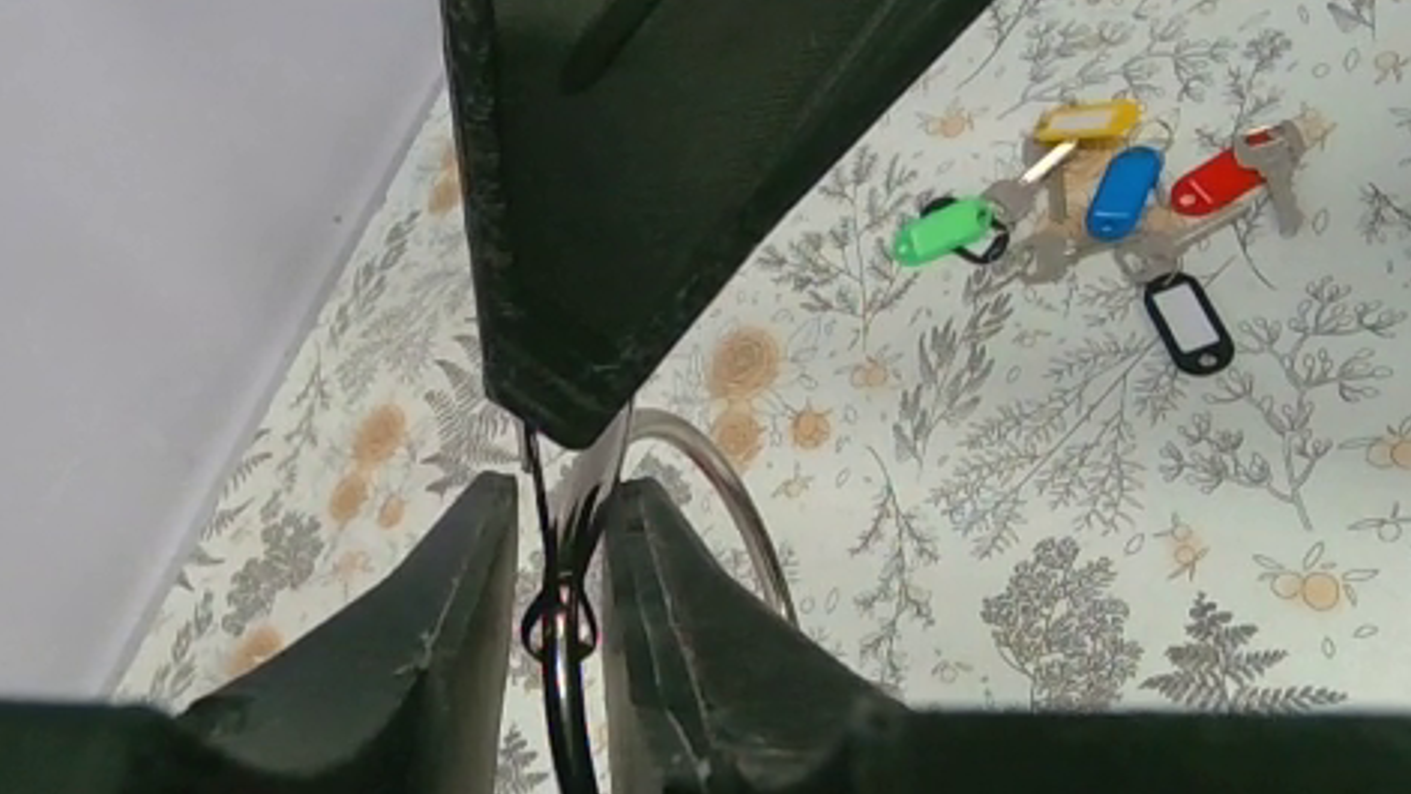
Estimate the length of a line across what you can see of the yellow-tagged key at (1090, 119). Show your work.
Real size: about 4.3 cm
Edge pixels: (1037, 124), (1138, 116)
Size in pixels = sqrt((1138 - 1037)^2 + (124 - 116)^2) = 101 px
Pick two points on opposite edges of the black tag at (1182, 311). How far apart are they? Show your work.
Real size: about 4.4 cm
Edge pixels: (1163, 276), (1214, 371)
Size in pixels = sqrt((1214 - 1163)^2 + (371 - 276)^2) = 108 px
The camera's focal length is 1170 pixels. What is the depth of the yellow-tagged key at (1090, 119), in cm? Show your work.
Distance = focal length * real size / size in pixels = 1170 * 4.3 / 101 = 49.8 cm
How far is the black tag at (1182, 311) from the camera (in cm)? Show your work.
Distance = focal length * real size / size in pixels = 1170 * 4.4 / 108 = 47.7 cm
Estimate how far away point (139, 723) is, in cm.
3.4
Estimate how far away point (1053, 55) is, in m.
0.560
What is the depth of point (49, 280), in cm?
68.3
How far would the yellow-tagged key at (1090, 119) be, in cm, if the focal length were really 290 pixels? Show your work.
Distance = focal length * real size / size in pixels = 290 * 4.3 / 101 = 12.3 cm
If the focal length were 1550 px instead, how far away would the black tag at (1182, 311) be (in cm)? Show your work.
Distance = focal length * real size / size in pixels = 1550 * 4.4 / 108 = 63.1 cm
